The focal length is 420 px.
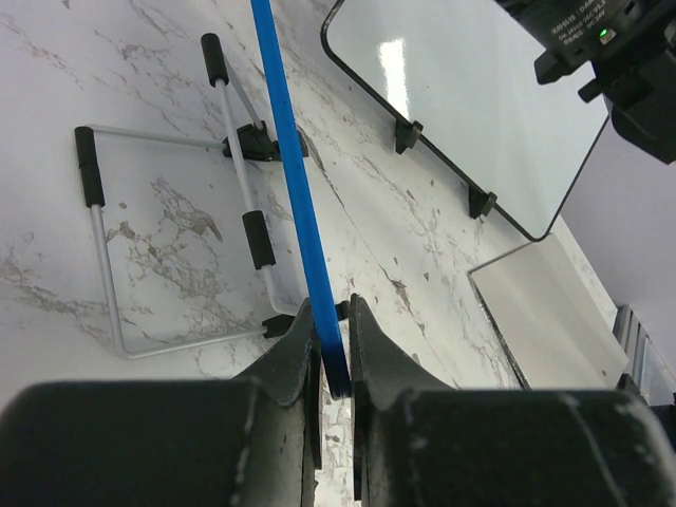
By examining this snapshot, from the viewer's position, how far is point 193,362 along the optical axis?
0.258 metres

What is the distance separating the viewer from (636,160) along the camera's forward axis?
0.710 meters

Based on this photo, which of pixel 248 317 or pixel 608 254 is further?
pixel 608 254

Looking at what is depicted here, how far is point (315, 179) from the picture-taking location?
1.276 feet

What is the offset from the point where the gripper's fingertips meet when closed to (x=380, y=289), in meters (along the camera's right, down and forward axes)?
(0.036, 0.014, 0.239)

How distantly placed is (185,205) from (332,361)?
8.78 inches

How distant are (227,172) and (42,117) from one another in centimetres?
12.2

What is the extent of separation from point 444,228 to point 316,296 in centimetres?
40.5

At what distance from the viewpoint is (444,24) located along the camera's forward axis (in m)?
0.469

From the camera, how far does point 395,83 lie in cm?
45.4

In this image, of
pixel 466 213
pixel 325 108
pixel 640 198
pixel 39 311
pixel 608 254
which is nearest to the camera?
pixel 39 311

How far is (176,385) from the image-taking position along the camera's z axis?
3.4 cm

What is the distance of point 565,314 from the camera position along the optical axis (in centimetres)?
60.2

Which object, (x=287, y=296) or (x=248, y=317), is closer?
(x=248, y=317)

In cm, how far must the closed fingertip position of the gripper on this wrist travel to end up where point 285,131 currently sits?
6.3

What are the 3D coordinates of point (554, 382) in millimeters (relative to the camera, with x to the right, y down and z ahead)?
(256, 156, 501)

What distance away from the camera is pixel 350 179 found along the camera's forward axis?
0.422m

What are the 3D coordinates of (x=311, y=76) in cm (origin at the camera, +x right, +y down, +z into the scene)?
(-3.6, -19.3, 44.6)

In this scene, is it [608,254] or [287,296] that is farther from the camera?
[608,254]

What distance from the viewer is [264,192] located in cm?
34.6

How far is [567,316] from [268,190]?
0.488 m

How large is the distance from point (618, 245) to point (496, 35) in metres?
0.505

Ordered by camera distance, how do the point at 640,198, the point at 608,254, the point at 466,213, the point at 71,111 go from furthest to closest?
the point at 608,254 → the point at 640,198 → the point at 466,213 → the point at 71,111

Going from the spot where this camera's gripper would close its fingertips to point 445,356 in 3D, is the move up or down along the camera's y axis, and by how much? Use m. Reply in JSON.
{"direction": "down", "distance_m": 0.082}

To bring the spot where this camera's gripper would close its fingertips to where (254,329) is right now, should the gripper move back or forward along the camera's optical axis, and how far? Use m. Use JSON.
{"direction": "forward", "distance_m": 0.141}

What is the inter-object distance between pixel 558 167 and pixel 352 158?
331 millimetres

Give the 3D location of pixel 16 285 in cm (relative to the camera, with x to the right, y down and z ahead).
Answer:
(-17.2, 1.6, 21.5)
